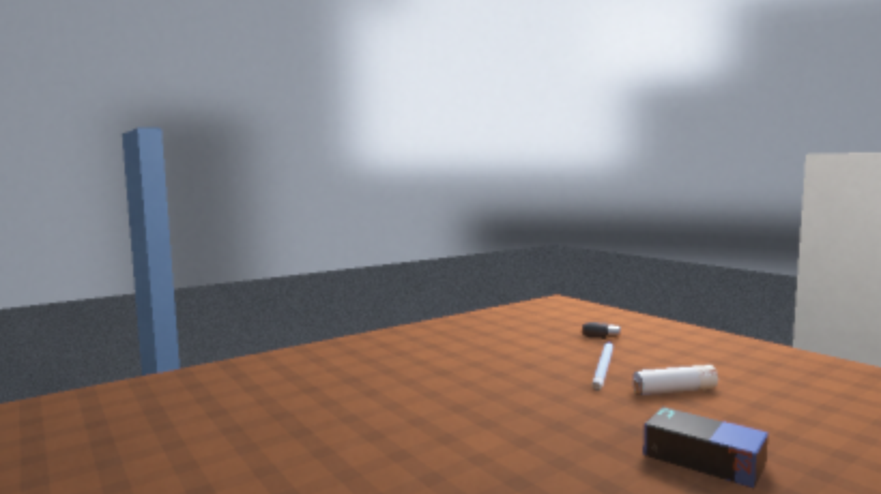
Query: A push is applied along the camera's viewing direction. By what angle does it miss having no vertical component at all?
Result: 7°
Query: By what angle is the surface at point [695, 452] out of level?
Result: 90°
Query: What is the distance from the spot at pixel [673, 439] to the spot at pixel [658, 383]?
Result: 10.4 centimeters
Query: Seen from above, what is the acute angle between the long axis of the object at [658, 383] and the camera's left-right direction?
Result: 8°
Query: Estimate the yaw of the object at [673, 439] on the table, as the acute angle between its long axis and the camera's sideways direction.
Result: 41°
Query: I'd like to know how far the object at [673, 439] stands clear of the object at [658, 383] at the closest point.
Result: 6.3 centimeters
